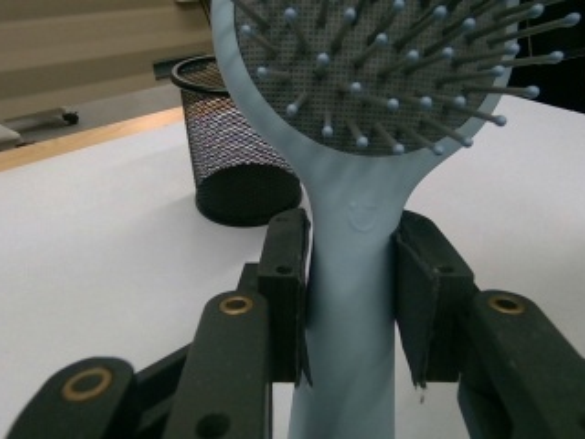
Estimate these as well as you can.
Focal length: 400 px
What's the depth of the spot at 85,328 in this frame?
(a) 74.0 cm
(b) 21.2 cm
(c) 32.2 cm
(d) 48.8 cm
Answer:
(b) 21.2 cm
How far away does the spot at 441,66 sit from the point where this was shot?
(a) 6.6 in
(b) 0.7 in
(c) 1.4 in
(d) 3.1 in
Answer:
(d) 3.1 in
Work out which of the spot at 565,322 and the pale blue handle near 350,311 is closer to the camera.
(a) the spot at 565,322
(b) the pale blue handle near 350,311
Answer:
(b) the pale blue handle near 350,311
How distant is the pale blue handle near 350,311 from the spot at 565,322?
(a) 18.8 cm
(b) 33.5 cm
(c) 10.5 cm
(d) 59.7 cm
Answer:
(a) 18.8 cm
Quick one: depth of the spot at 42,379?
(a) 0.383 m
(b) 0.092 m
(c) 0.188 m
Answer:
(c) 0.188 m
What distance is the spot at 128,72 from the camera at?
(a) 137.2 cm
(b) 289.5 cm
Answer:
(a) 137.2 cm
